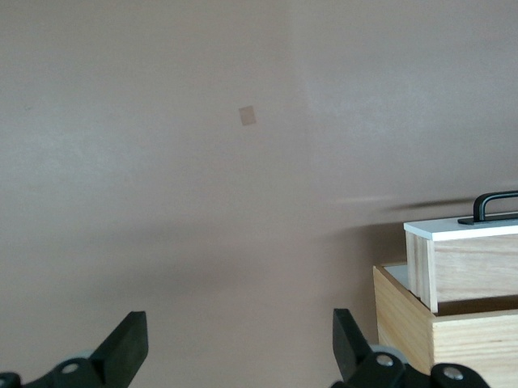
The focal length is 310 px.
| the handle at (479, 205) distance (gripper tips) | 13.8 in |
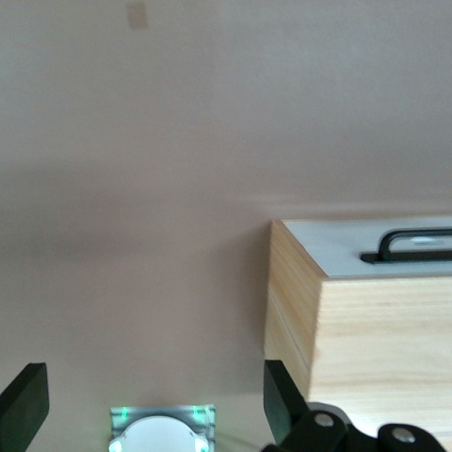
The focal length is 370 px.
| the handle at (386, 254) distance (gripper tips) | 13.2 in |
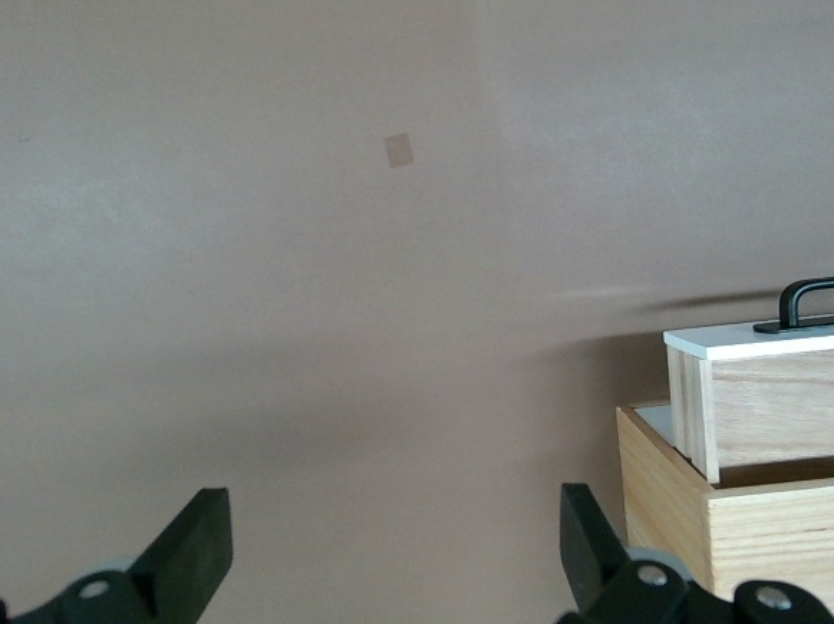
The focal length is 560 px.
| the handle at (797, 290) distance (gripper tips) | 14.1 in |
